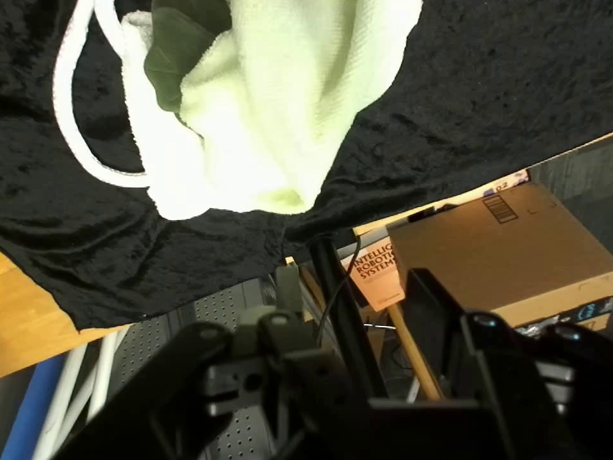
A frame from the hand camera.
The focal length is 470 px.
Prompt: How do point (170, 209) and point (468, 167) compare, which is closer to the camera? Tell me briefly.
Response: Looking at point (170, 209) and point (468, 167), the camera sits closer to point (170, 209).

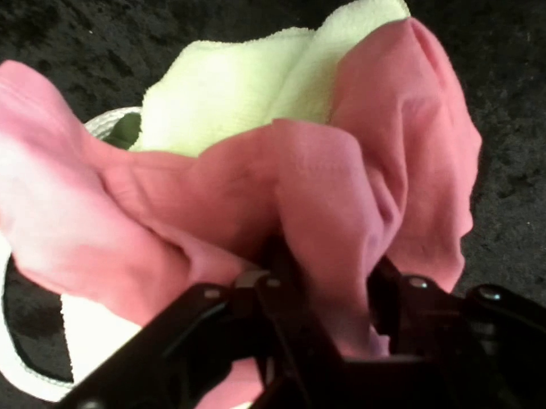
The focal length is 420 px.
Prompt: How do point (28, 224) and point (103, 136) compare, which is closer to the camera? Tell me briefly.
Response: Looking at point (28, 224) and point (103, 136), the camera sits closer to point (28, 224).

